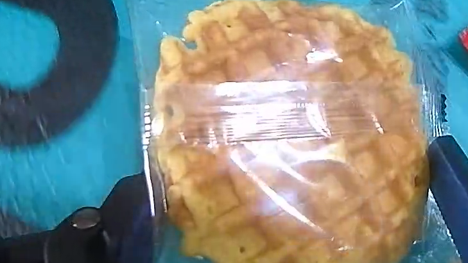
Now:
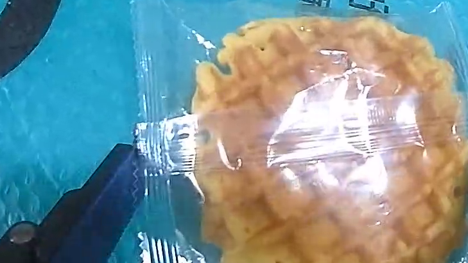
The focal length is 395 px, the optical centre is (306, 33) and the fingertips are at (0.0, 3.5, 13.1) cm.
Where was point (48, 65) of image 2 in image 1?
[105, 127]
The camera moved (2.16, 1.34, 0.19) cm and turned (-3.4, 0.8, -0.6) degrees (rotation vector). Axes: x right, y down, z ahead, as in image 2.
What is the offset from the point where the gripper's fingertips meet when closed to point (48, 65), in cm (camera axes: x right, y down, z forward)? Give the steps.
In image 1: (105, 127)
Lens distortion: too large to triangulate
Depth: about 11.8 cm
Right of the camera: about -9.1 cm
Down from the camera: about 1.1 cm
From the fingertips = (right, down, depth) - fingertips = (-9.1, 1.1, 11.8) - (0.0, 3.5, 13.1) = (-9.1, -2.4, -1.3) cm
If I closed now, would that point be between the fingertips? no
